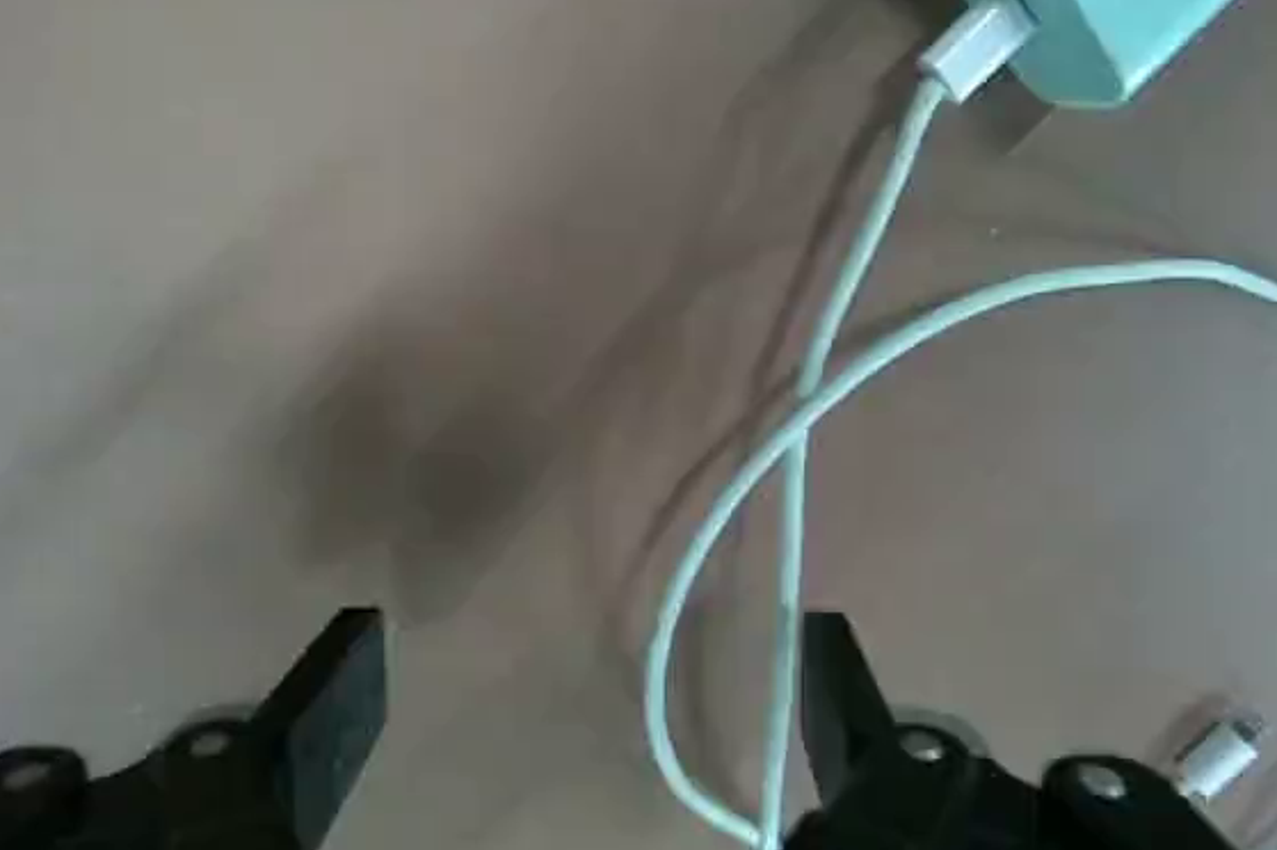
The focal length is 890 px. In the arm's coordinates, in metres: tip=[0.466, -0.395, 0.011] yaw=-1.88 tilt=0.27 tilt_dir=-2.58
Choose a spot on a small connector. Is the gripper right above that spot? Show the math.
Small connector: pixel (1216, 748)
Going straight down, the gripper lands at: (585, 591)
Offset right in the image: about 0.154 m
Offset up in the image: about -0.063 m
Image right, in the arm's axes = (cos(yaw), sin(yaw)) = (cos(-1.88), sin(-1.88)) = (-0.304, -0.953)
Image up, in the arm's axes = (-sin(yaw), cos(yaw)) = (0.953, -0.304)
Move = offset right * image right + offset up * image up = 0.154 * (-0.304, -0.953) + (-0.063) * (0.953, -0.304) = (-0.107, -0.128) m
New position = tip + move = (0.466, -0.395) + (-0.107, -0.128) = (0.359, -0.523) m
Length of the move = sqrt((-0.107)^2 + (-0.128)^2) = 0.167 m
Lined up (within 0.02 m)? 0.167 >= 0.02, so no
